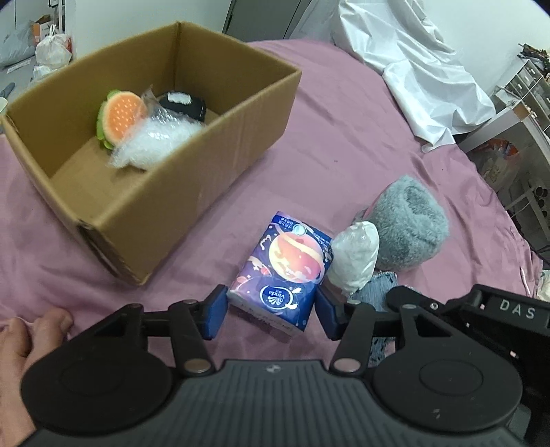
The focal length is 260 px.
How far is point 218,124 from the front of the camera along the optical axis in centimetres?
12.1

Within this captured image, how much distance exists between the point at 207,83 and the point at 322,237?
0.638 ft

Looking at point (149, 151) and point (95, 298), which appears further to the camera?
point (149, 151)

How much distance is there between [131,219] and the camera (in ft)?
0.327

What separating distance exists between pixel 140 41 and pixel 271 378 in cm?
26.3

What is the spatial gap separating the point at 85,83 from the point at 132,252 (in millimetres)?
161

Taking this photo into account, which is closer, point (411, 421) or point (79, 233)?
point (411, 421)

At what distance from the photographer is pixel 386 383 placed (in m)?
0.050

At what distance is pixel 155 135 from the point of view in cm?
17.4

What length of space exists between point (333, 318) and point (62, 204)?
0.124 meters

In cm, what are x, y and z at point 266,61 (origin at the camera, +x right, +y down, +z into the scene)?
(-0.5, -14.1, 18.2)

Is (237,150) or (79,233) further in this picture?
(237,150)

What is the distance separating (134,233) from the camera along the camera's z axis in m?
0.108

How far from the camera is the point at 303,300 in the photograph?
130 mm

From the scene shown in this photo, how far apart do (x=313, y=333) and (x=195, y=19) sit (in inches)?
59.86

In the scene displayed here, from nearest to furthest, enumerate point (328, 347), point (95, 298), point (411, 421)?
point (411, 421)
point (95, 298)
point (328, 347)

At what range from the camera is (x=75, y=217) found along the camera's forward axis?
7.6 centimetres

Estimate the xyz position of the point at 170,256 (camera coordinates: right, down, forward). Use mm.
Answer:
(-74, 20, 175)

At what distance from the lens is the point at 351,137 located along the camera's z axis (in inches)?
11.79

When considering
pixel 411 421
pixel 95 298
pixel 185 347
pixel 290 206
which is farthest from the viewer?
pixel 290 206

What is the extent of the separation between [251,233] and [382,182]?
0.574ft

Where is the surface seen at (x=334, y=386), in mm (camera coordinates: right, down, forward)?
(15, 37, 51)

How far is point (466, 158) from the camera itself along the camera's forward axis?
1.415 ft
